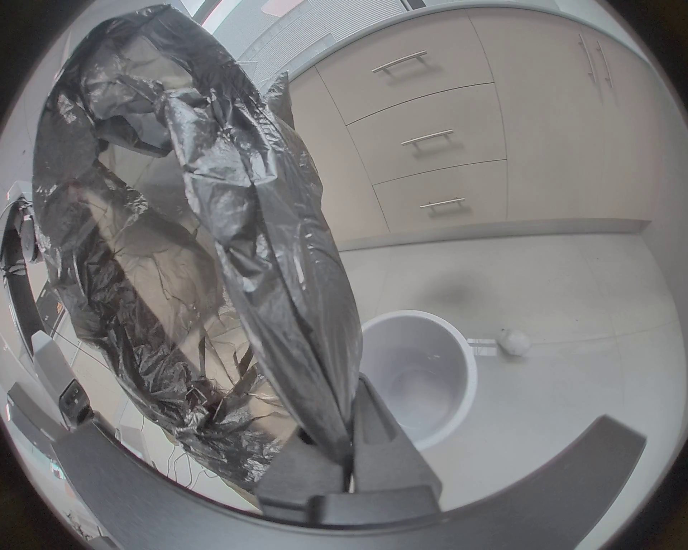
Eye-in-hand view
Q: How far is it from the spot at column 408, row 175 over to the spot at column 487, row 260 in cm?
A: 41.9 cm
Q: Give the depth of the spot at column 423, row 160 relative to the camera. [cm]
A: 49.3 cm
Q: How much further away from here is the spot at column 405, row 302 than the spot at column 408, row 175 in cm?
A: 8.6 cm
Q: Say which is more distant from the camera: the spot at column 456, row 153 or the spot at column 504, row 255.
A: the spot at column 504, row 255
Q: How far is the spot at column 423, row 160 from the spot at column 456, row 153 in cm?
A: 10.4 cm
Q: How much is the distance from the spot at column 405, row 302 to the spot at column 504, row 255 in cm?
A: 42.0 cm
